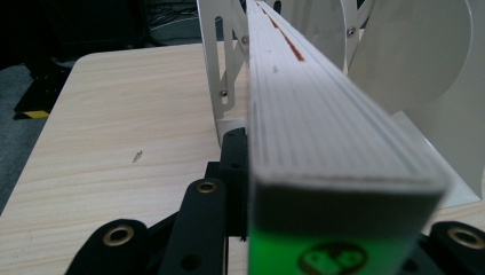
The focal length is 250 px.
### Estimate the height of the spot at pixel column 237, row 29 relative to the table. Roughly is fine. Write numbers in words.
Ten centimetres.

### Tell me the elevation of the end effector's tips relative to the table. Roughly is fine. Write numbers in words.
Eleven centimetres.

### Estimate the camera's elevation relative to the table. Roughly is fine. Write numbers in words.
Twenty centimetres.

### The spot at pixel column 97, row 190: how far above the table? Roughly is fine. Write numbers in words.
Zero centimetres.

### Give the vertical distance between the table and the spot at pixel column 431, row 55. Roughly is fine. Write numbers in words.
Twelve centimetres.

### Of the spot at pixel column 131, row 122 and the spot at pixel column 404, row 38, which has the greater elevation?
The spot at pixel column 404, row 38.

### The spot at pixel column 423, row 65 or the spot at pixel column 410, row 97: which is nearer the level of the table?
The spot at pixel column 410, row 97.

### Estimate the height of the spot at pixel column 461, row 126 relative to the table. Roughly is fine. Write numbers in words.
Four centimetres.

